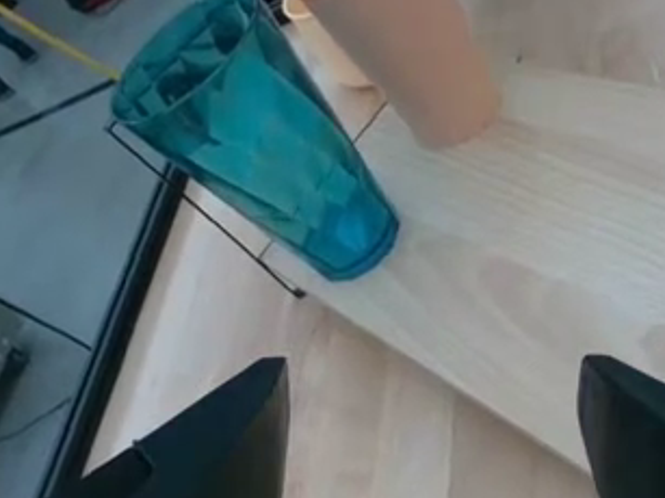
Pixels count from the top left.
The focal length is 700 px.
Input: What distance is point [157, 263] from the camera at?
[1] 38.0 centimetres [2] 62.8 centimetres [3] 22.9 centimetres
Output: 2
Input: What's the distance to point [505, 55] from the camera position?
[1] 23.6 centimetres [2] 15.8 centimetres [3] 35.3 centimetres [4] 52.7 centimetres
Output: 4
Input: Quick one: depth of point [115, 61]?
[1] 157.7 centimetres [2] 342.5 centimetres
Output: 2
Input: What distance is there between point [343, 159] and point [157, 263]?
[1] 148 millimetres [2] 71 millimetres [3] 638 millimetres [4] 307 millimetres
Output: 4
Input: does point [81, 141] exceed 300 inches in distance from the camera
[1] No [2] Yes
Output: 1
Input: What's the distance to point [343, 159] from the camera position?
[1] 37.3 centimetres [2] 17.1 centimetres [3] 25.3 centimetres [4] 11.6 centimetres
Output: 1
